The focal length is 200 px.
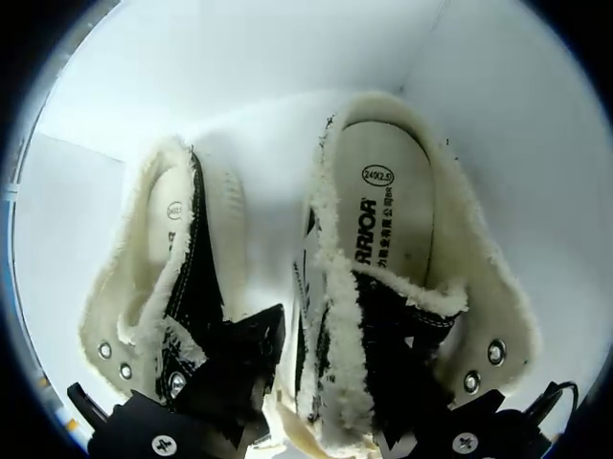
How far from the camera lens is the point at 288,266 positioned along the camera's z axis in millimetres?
131

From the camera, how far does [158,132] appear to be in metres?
0.128

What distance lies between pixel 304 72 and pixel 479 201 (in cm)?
19.1

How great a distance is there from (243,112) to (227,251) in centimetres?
10.7

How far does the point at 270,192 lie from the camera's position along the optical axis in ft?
0.429

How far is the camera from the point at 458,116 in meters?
0.135

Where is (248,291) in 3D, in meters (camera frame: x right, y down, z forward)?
(-0.043, 0.038, 0.130)

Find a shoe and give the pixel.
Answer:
(383,249)

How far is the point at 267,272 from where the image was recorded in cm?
13.0

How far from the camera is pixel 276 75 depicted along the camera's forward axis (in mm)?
128

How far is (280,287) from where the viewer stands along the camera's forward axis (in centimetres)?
13.0

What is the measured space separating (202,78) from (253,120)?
0.266 ft

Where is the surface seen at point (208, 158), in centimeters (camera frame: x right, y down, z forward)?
(-7.8, -5.8, 13.0)

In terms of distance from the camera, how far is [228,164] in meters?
0.130
